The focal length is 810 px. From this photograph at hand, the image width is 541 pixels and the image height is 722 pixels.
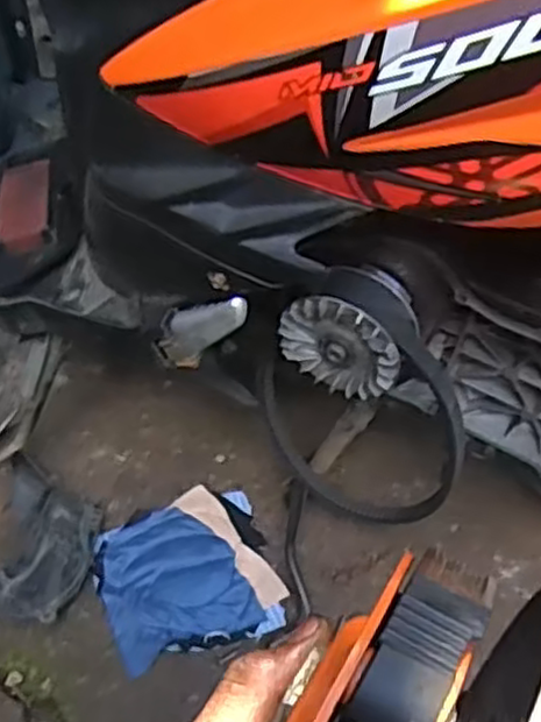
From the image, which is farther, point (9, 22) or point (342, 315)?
point (9, 22)

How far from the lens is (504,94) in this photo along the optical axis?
406 millimetres

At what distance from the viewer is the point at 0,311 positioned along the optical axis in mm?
848

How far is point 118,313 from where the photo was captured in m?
0.759

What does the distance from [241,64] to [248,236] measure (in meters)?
0.120

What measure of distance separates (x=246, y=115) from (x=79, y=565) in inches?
24.16

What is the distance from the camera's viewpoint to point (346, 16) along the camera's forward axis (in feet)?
1.406

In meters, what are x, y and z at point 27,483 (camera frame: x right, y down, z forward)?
(-0.305, 0.155, 1.002)

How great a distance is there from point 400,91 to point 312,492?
1.921 ft

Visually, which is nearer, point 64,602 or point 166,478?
point 64,602

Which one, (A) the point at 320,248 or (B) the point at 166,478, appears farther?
(B) the point at 166,478

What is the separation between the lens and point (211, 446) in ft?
3.442

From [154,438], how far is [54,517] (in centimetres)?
16.5

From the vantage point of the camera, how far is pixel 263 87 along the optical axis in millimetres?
470

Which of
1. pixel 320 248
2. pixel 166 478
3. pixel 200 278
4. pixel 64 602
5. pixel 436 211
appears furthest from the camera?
pixel 166 478

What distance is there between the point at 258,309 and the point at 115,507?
360mm

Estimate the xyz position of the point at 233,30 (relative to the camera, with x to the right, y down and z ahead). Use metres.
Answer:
(-0.021, -0.183, 0.481)

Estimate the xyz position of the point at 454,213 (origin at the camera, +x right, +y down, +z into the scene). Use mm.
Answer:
(105, -82, 479)

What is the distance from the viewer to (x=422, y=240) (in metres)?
0.654

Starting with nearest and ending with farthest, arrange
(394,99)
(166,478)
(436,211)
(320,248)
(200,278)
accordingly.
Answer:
1. (394,99)
2. (436,211)
3. (200,278)
4. (320,248)
5. (166,478)

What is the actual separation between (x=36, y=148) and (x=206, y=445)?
16.72 inches

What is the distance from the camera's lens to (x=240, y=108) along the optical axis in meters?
0.494

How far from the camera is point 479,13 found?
391mm
